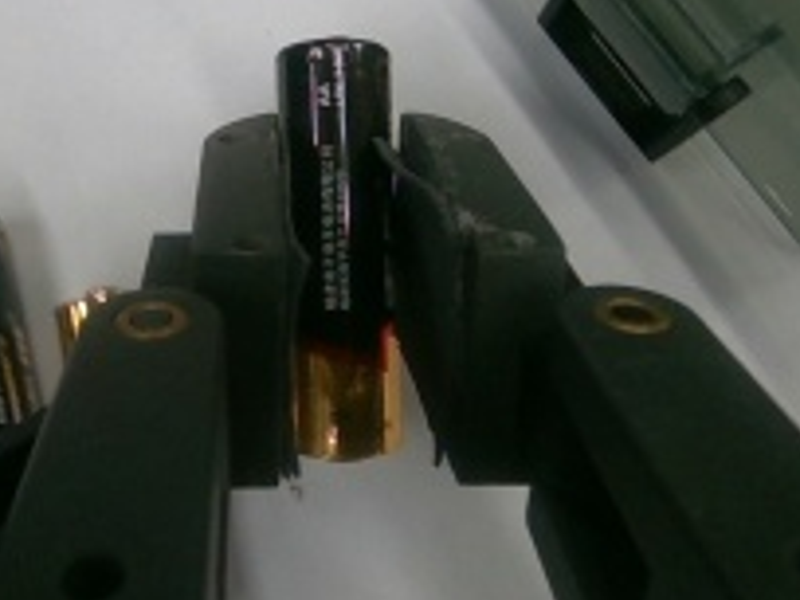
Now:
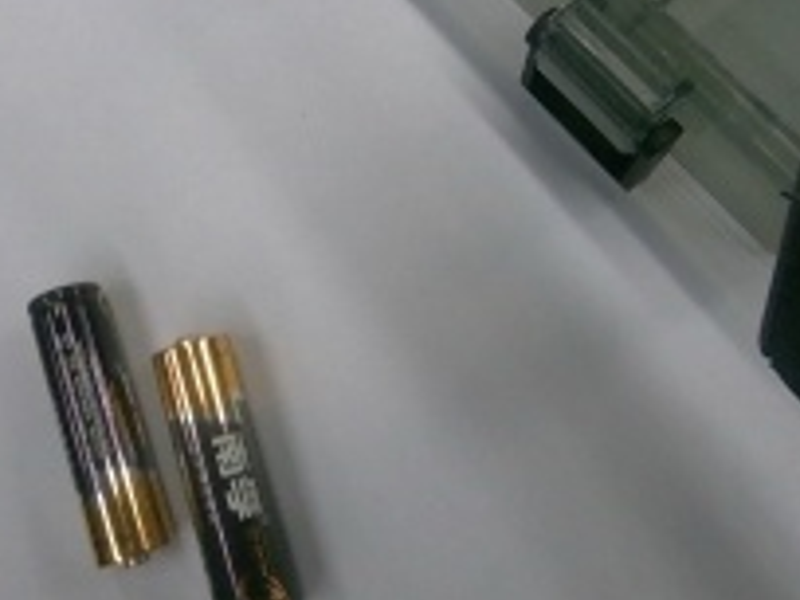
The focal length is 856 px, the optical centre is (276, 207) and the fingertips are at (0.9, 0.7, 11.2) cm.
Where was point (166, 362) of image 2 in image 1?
[73, 318]
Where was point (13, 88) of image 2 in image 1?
out of view
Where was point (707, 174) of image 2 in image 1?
[745, 150]
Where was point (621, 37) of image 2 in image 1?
out of view
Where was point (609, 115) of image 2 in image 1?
[663, 63]
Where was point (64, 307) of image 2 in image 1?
out of view
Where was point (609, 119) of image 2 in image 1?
[662, 69]
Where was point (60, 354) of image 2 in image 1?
out of view
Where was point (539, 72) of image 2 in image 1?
[573, 3]
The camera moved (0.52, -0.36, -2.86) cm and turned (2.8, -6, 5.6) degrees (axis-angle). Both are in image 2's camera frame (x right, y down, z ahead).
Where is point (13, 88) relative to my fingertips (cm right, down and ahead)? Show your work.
Match in image 1: out of view, so can't triangulate
Depth ≈ 18.0 cm
Right of the camera = (x − centre x) × depth / focal length = (13 − 276) × 18.0 / 856 = -5.5 cm
Down from the camera = (y − centre y) × depth / focal length = (88 − 207) × 18.0 / 856 = -2.5 cm
From the fingertips = (right, down, depth) − fingertips = (-5.5, -2.5, 18.0) − (0.9, 0.7, 11.2) = (-6.4, -3.2, 6.8) cm
Between the fingers? no
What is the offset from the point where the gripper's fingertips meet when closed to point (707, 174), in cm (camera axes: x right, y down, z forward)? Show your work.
Match in image 1: (745, 150)
Lens distortion: small
Without the rotation = (745, 150) rotated by (-2.8, 6, -5.6) degrees = (861, 137)
Disparity in x = 861 − 707 = 154 px
Pixels from centre = 861 − 276 = 585 px
Depth = (focal length × move right − pixels from centre × move ahead) / disparity = (856 × 0.52 − 585 × (-2.86)) / 154 = (445.12 − (-1673.1)) / 154 = 2118.22 / 154 = 13.8 cm
Right of the camera = (x − centre x) × depth / focal length = (707 − 276) × 13.8 / 856 = 6.9 cm
Down from the camera = (y − centre y) × depth / focal length = (174 − 207) × 13.8 / 856 = -0.5 cm
From the fingertips = (right, down, depth) − fingertips = (6.9, -0.5, 13.8) − (0.9, 0.7, 11.2) = (6.0, -1.2, 2.6) cm
Between the fingers? no
